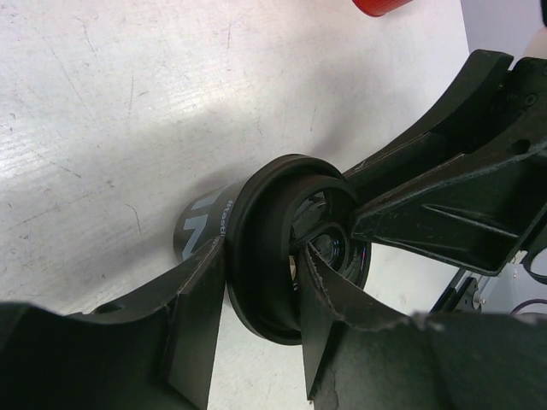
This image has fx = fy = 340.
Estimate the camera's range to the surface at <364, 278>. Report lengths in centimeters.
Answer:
17.6 centimeters
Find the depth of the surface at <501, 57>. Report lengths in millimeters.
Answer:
170 millimeters
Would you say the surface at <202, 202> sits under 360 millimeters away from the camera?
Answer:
yes
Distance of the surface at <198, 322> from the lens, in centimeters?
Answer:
9.7 centimeters
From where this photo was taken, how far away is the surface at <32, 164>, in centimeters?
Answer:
17.0 centimeters
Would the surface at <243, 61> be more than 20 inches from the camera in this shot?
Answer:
no
